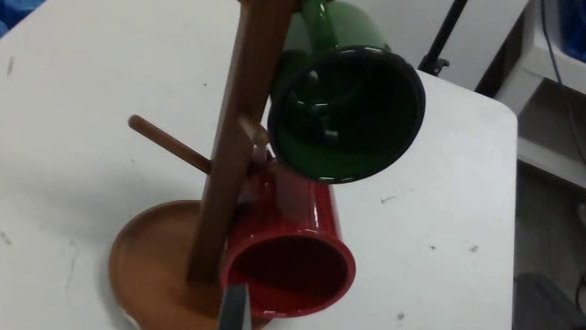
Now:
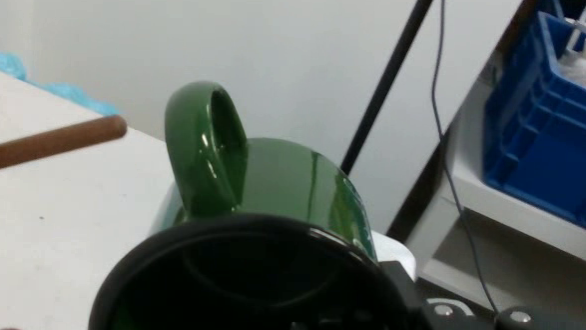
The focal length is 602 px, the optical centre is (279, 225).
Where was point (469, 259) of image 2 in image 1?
[541, 131]
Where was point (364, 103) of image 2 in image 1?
out of view
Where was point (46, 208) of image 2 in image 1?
[204, 77]
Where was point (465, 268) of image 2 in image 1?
[538, 139]
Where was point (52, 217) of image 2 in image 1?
[211, 85]
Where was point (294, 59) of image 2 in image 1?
out of view
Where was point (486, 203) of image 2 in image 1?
[565, 72]
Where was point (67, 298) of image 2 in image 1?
hidden
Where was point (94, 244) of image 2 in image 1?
hidden
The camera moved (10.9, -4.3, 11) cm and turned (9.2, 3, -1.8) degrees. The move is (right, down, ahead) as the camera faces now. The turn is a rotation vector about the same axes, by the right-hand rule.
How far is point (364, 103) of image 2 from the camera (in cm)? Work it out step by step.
Same point in image 1: out of view, so can't triangulate
Depth by eye ≈ 104.2 cm
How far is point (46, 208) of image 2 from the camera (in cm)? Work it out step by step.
Same point in image 1: (204, 77)
Lens distortion: small
With the camera's turn undone = (204, 77) rotated by (-9.2, -3, 1.8) degrees = (177, 173)
Shift in x = 177 - 46 = 131 px
Pixels from centre = 177 - 279 = -102 px
Depth = (focal length · move right - pixels from centre · move ahead) / shift = (602 · 10.9 - (-102) · 11) / 131 = (6561.8 - (-1122)) / 131 = 7683.8 / 131 = 58.7 cm
